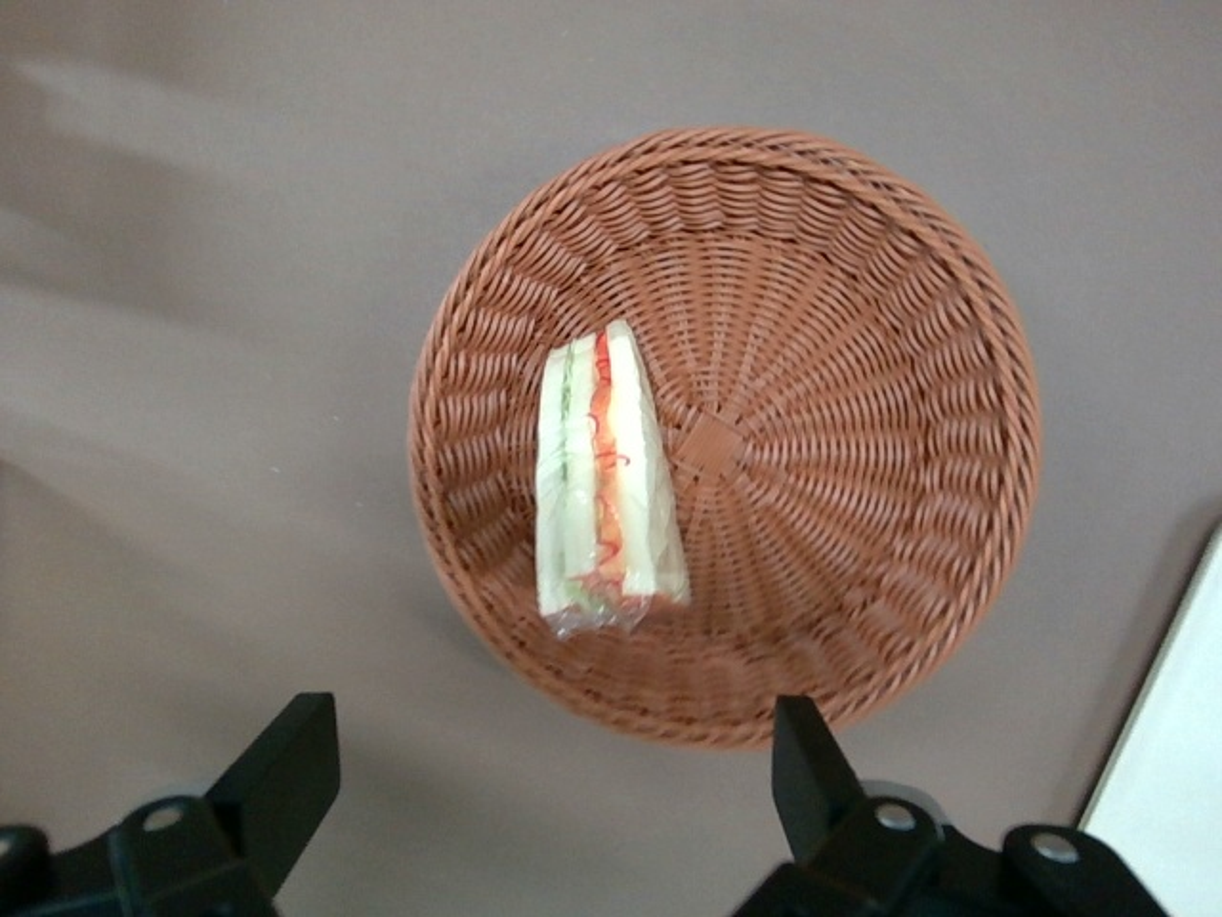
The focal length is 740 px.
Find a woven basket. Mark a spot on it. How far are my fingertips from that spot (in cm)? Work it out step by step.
Where the fingertips would meet: at (561, 705), depth ≈ 16.3 cm
Woven basket: at (829, 333), depth ≈ 37.2 cm
Ahead = object depth - fingertip depth = 37.2 - 16.3 = 20.9 cm
Right of the fingertips ≈ 11.9 cm
Down from the fingertips ≈ -12.0 cm
Total distance = sqrt(ahead^2 + right^2 + down^2) = sqrt(20.9^2 + 11.9^2 + (-12.0)^2) = 26.9 cm
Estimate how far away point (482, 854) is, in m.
0.44
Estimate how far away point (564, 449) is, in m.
0.33
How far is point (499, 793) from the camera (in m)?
0.44
